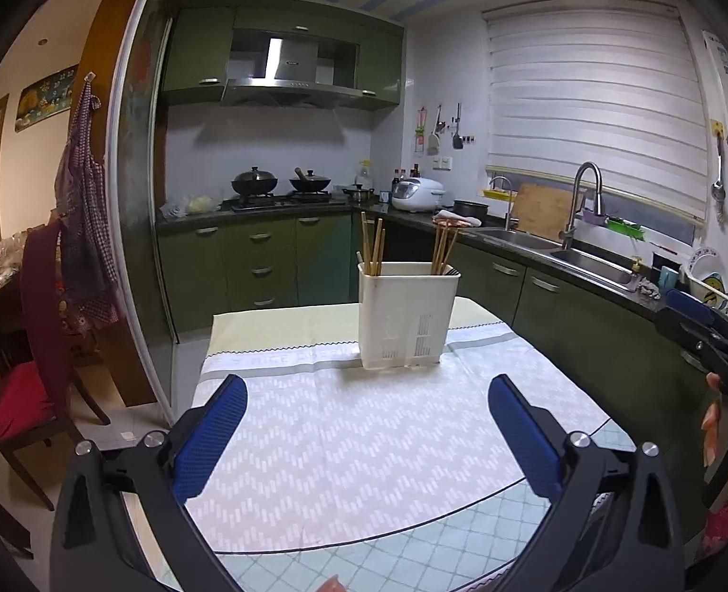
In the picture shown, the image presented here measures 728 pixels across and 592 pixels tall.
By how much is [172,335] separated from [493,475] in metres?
1.915

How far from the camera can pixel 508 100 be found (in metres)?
1.343

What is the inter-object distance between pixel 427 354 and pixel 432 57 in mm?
2292

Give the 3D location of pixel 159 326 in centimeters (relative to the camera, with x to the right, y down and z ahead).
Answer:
(-110.3, 16.1, 129.4)

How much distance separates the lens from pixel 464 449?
0.307 meters

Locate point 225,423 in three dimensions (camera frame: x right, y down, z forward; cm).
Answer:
(-4.9, 4.5, 8.9)

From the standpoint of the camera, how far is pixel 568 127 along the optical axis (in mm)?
1088

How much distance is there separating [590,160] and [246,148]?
2255mm

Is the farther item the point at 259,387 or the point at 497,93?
the point at 497,93

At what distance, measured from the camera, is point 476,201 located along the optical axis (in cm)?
170.8

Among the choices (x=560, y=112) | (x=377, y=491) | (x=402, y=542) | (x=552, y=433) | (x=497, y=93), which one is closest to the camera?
(x=552, y=433)

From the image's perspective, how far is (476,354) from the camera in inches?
19.56

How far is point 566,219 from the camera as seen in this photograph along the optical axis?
3.847 feet

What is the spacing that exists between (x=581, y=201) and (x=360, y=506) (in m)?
1.622

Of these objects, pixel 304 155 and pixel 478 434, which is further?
pixel 304 155

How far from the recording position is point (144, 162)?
110.3cm

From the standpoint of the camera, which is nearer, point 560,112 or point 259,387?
point 259,387

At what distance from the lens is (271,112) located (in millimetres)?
1863

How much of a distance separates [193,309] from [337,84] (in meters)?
2.026

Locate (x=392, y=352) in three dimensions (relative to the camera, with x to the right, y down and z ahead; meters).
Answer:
(0.043, 0.087, 0.446)

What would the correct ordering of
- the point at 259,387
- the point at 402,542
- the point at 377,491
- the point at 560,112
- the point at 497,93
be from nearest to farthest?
the point at 402,542 → the point at 377,491 → the point at 259,387 → the point at 560,112 → the point at 497,93

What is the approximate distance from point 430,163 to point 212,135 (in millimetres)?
1644

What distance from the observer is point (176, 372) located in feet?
4.583
